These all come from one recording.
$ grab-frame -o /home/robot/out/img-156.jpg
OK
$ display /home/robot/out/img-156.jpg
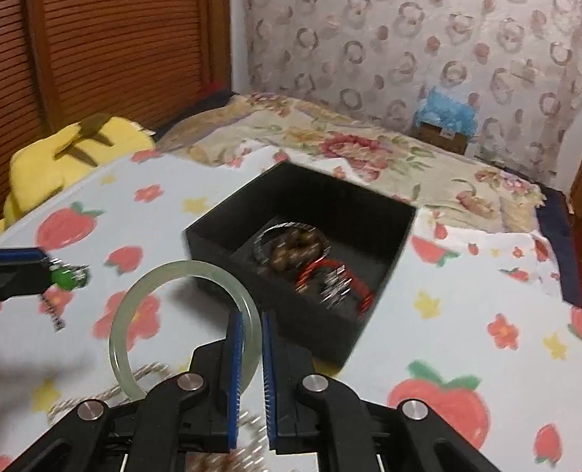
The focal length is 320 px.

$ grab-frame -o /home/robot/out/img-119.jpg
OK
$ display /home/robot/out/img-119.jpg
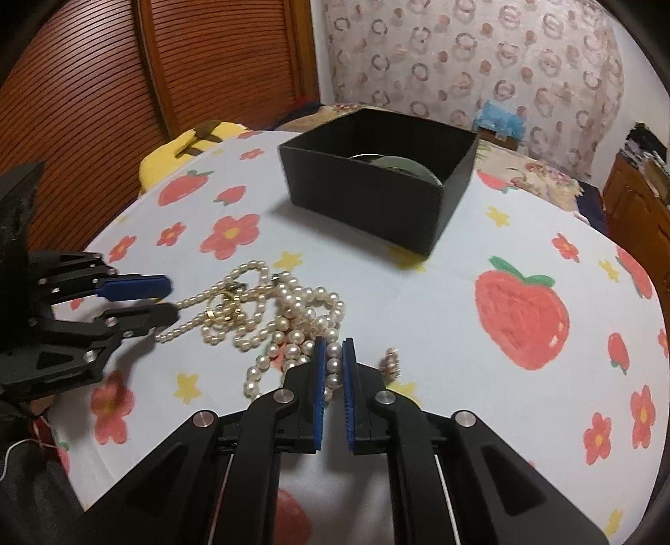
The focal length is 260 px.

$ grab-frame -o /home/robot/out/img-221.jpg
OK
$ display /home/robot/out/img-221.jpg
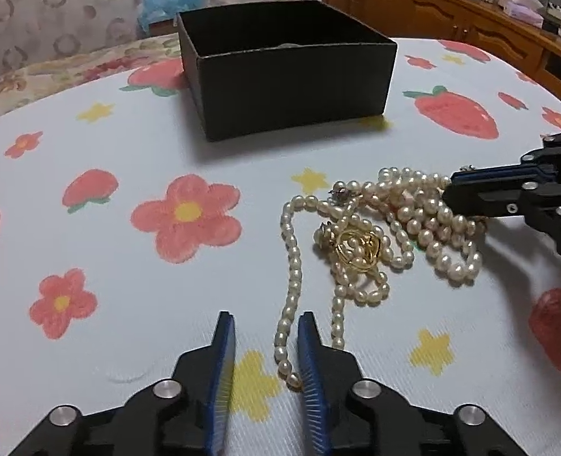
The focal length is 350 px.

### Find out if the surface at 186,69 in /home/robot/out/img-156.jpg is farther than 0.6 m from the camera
Yes.

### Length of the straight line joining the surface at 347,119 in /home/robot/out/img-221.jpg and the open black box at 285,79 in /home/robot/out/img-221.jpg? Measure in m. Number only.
0.060

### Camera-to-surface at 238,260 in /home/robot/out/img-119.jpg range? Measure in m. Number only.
0.182

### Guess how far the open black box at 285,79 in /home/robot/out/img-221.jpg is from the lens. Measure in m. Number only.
0.191

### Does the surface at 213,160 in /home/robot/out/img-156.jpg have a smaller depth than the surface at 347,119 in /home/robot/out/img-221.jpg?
No.

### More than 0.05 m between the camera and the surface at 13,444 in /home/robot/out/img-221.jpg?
Yes.

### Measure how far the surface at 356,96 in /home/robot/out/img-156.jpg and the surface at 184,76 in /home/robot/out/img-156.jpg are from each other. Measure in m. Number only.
1.217

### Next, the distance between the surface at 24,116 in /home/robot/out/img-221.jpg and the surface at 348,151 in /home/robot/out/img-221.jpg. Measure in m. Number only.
0.285

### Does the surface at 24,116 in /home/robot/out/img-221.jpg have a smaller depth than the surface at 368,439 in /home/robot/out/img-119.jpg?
No.

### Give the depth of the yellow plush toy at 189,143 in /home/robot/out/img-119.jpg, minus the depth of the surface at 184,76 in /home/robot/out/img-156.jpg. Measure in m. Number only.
-0.551

